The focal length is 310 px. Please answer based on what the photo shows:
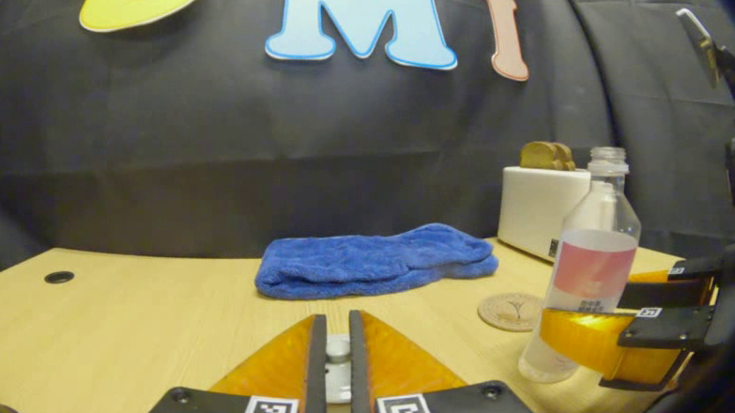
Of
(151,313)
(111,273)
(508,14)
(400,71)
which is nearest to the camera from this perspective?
(151,313)

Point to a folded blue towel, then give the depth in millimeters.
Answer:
(379, 261), 431 millimeters

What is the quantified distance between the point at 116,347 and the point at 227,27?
57.8cm

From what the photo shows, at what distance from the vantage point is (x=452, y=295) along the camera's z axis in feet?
1.243

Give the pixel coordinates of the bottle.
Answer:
[589,261]

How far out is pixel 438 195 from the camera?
57.6 centimetres

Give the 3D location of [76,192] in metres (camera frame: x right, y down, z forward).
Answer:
(-0.535, -0.016, 0.360)

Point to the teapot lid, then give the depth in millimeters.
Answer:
(339, 351), 116 millimeters

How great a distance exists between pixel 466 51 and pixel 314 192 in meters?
0.468

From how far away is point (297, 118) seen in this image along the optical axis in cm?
47.4

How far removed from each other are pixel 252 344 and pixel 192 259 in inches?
11.61

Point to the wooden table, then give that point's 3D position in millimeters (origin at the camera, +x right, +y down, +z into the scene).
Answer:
(107, 317), at (-290, 156, 225)

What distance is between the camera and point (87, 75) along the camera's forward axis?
1.043ft

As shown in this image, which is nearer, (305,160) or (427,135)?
(305,160)

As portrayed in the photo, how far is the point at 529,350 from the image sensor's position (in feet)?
0.598

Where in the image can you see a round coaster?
(511,311)

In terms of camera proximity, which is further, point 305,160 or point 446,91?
point 446,91

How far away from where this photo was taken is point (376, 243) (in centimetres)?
51.1

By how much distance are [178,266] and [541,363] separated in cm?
51.7

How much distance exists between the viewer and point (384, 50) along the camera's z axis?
49.6cm

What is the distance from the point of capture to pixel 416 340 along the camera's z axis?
27.3 centimetres

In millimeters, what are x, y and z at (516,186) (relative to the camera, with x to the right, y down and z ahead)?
(289, -39, 529)
